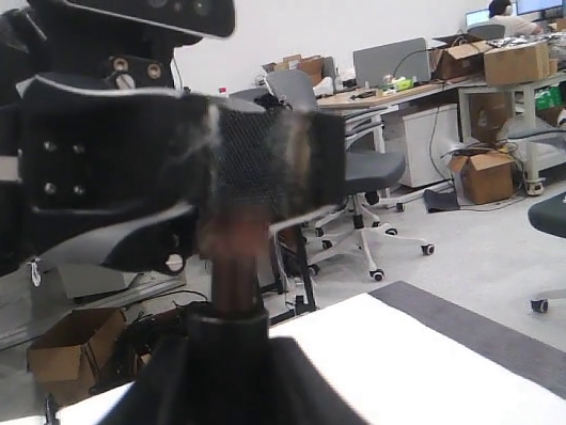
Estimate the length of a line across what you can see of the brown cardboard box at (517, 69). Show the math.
Real size ~ 20.9 cm
Edge pixels: (514, 47), (520, 82)
Apparent size = sqrt((520 - 514)**2 + (82 - 47)**2) = 36 px
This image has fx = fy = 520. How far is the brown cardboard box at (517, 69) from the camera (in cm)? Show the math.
Depth = focal length * real size / apparent size = 520 * 20.9 / 36 = 301.9 cm
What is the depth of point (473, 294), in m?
2.320
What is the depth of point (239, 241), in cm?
10.3
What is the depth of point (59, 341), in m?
2.254
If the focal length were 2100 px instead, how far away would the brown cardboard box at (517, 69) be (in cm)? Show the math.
Depth = focal length * real size / apparent size = 2100 * 20.9 / 36 = 1219.2 cm
